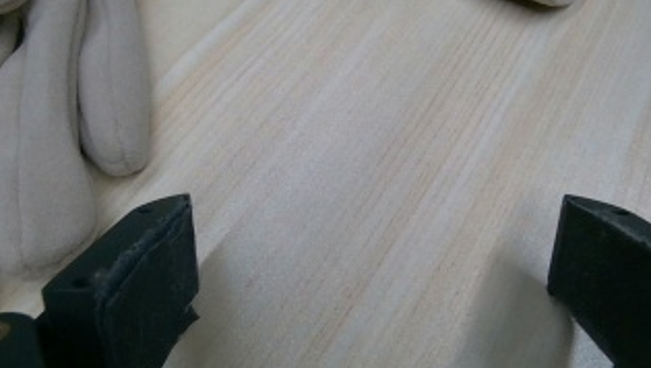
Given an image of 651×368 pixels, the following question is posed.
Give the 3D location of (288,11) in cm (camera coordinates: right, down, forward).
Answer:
(-1.2, -5.6, 14.7)

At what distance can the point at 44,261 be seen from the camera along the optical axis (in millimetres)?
95

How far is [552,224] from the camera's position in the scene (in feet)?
0.358

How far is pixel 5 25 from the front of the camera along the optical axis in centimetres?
12.2

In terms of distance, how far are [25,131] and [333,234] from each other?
76 mm

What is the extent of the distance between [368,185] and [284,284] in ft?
0.109

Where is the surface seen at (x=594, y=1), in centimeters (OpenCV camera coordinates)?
(9.0, -6.1, 14.8)

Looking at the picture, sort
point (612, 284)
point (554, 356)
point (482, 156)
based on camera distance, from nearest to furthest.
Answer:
point (612, 284) < point (554, 356) < point (482, 156)

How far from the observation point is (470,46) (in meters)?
0.139

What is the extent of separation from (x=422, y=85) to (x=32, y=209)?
4.08 inches

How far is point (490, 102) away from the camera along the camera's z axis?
0.419ft

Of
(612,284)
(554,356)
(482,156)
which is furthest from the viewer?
(482,156)

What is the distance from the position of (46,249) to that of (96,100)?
41 millimetres

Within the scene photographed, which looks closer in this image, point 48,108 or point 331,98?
point 48,108

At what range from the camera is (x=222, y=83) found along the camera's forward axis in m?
0.132

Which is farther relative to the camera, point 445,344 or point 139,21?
point 139,21

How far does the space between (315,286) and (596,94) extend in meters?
0.099

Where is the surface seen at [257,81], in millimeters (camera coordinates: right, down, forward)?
(-20, -30, 132)

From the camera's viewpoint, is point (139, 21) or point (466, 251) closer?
point (466, 251)

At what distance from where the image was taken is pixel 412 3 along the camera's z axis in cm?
14.8

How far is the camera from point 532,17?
0.144 meters

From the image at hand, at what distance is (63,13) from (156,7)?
32 mm

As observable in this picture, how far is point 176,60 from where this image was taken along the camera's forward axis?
0.447 feet
